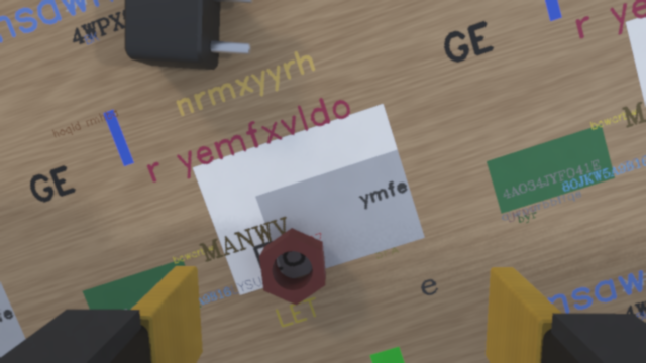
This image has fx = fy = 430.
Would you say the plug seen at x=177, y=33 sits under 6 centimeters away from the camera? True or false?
False.
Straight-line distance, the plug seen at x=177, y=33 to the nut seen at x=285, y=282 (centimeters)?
10.6 centimeters.
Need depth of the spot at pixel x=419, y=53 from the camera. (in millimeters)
176 millimeters.
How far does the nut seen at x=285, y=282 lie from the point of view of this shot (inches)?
7.2 inches.
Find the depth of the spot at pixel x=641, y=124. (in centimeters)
17.8 centimeters.
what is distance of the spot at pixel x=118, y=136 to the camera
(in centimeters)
18.4 centimeters.
